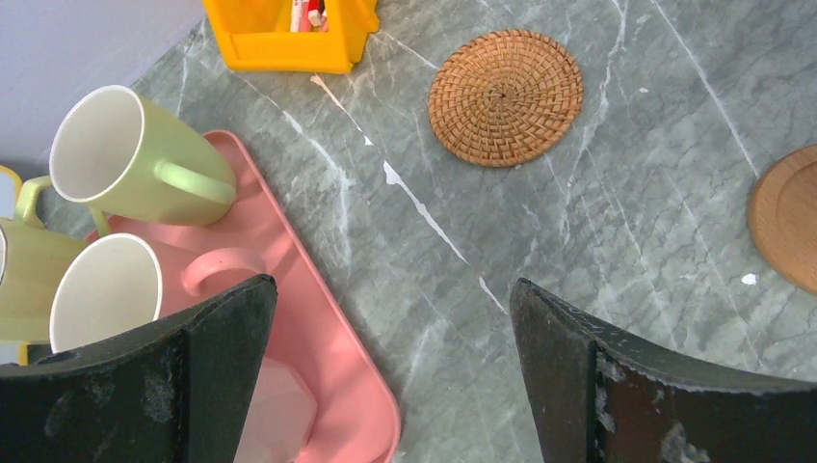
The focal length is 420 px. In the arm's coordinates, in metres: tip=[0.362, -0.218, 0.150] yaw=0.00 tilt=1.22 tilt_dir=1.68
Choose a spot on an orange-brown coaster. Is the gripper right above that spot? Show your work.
Orange-brown coaster: pixel (784, 195)
Where the gripper would land: (458, 321)
Offset right in the image ≈ 0.185 m
Offset up in the image ≈ 0.062 m
Image right, in the arm's axes = (cos(yaw), sin(yaw)) = (cos(0.00), sin(0.00)) = (1.000, 0.000)
Image up, in the arm's axes = (-sin(yaw), cos(yaw)) = (0.000, 1.000)
Move = offset right · image right + offset up · image up = 0.185 · (1.000, 0.000) + 0.062 · (0.000, 1.000) = (0.185, 0.062) m
Target = tip + move = (0.362, -0.218) + (0.185, 0.062) = (0.547, -0.156) m
Length of the move = √(0.185² + 0.062²) = 0.195 m
Lined up (within 0.02 m)? 0.195 ≥ 0.02, so no
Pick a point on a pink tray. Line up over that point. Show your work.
Pink tray: pixel (316, 344)
Where the gripper would land: (458, 321)
Offset right in the image ≈ -0.102 m
Offset up in the image ≈ -0.014 m
Image right, in the arm's axes = (cos(yaw), sin(yaw)) = (cos(0.00), sin(0.00)) = (1.000, 0.000)
Image up, in the arm's axes = (-sin(yaw), cos(yaw)) = (0.000, 1.000)
Move = offset right · image right + offset up · image up = -0.102 · (1.000, 0.000) + (-0.014) · (0.000, 1.000) = (-0.102, -0.014) m
Target = tip + move = (0.362, -0.218) + (-0.102, -0.014) = (0.260, -0.232) m
Length of the move = √((-0.102)² + (-0.014)²) = 0.103 m
Lined up before the move (within 0.02 m)? 0.103 ≥ 0.02, so no
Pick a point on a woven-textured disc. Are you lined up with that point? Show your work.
Woven-textured disc: pixel (506, 92)
Where the gripper would land: (458, 321)
Offset right in the image ≈ 0.041 m
Offset up in the image ≈ 0.157 m
Image right, in the arm's axes = (cos(yaw), sin(yaw)) = (cos(0.00), sin(0.00)) = (1.000, 0.000)
Image up, in the arm's axes = (-sin(yaw), cos(yaw)) = (0.000, 1.000)
Move = offset right · image right + offset up · image up = 0.041 · (1.000, 0.000) + 0.157 · (0.000, 1.000) = (0.041, 0.157) m
Target = tip + move = (0.362, -0.218) + (0.041, 0.157) = (0.403, -0.061) m
Length of the move = √(0.041² + 0.157²) = 0.162 m
Lined up (within 0.02 m)? 0.162 ≥ 0.02, so no
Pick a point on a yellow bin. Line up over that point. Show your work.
Yellow bin: pixel (259, 45)
Where the gripper would land: (458, 321)
Offset right in the image ≈ -0.144 m
Offset up in the image ≈ 0.213 m
Image right, in the arm's axes = (cos(yaw), sin(yaw)) = (cos(0.00), sin(0.00)) = (1.000, 0.000)
Image up, in the arm's axes = (-sin(yaw), cos(yaw)) = (0.000, 1.000)
Move = offset right · image right + offset up · image up = -0.144 · (1.000, 0.000) + 0.213 · (0.000, 1.000) = (-0.144, 0.213) m
Target = tip + move = (0.362, -0.218) + (-0.144, 0.213) = (0.218, -0.005) m
Length of the move = √((-0.144)² + 0.213²) = 0.257 m
Lined up before the move (within 0.02 m)? 0.257 ≥ 0.02, so no
